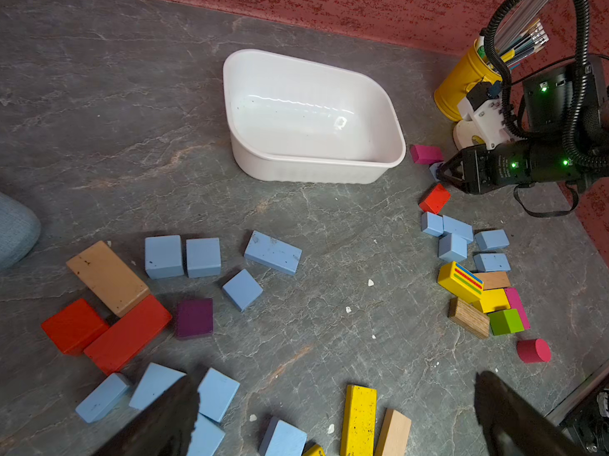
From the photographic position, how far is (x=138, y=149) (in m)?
0.349

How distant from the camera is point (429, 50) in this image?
2.199ft

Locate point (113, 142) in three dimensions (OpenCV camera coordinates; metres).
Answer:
(-0.212, -0.091, 0.344)

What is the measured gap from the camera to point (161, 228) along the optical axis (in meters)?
0.321

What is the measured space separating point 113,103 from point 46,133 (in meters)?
0.074

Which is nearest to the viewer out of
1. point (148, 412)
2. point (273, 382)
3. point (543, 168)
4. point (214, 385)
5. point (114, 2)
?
point (148, 412)

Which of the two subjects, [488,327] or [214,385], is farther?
[488,327]

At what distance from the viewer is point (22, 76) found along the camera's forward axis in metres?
0.346

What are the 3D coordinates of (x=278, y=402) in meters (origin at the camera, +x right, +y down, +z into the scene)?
(-0.024, 0.162, 0.283)

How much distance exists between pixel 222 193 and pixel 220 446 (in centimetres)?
24.1

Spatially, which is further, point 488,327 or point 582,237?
point 582,237

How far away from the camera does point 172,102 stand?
387mm

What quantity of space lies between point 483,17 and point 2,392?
0.987 metres

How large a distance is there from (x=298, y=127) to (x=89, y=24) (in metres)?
0.290

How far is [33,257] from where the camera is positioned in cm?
27.9

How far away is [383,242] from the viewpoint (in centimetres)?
39.7

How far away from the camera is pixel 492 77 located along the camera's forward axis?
48.1 centimetres

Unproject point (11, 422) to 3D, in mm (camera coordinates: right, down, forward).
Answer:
(-212, 134, 233)

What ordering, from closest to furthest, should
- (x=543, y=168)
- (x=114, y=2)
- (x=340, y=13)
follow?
(x=543, y=168), (x=114, y=2), (x=340, y=13)

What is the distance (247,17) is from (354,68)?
0.205 metres

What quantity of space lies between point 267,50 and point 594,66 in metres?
0.442

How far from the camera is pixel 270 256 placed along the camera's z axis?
1.069 feet

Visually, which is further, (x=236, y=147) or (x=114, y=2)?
(x=114, y=2)
